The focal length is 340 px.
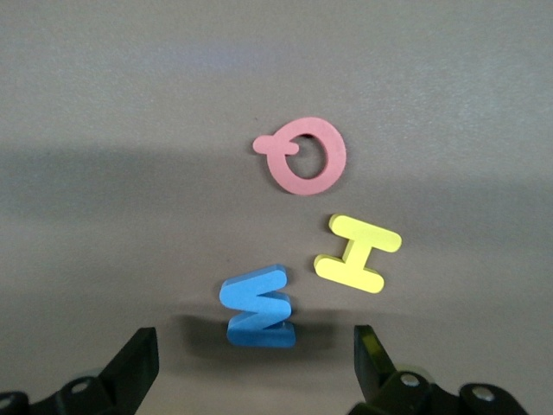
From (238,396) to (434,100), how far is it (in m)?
0.170

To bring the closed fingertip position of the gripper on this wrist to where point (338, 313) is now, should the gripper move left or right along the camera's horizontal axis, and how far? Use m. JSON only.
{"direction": "right", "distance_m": 0.040}

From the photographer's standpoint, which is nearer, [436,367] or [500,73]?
[500,73]

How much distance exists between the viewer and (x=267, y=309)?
155 mm

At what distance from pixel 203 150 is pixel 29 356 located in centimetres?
13.6

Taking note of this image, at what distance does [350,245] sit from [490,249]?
0.068 m

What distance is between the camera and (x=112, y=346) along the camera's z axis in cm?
16.5

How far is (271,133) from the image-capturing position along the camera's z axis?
0.478 ft

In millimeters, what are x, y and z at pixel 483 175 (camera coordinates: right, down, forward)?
(93, -15, 150)

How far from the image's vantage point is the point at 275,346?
6.22 inches

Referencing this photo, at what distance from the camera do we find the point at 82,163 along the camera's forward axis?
0.148 metres

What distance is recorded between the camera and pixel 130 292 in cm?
15.9

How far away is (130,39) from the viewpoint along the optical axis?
138 mm

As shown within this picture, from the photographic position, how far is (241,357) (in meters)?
0.166

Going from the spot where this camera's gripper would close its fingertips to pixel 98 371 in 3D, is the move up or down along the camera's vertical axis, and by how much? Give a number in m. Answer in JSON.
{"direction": "down", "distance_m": 0.022}

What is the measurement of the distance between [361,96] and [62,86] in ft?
0.420

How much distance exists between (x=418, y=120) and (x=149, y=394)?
0.186 meters

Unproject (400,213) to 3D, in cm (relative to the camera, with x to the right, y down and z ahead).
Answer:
(5.6, 0.2, 15.3)

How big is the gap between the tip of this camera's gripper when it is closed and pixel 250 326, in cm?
1.0

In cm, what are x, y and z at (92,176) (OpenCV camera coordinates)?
(-8.3, -1.4, 14.9)

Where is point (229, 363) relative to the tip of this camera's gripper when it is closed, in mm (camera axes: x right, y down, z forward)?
(-14, 18, 3)

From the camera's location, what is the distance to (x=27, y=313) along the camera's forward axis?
6.34 inches

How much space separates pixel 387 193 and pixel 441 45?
66 millimetres

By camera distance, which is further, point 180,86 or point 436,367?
point 436,367
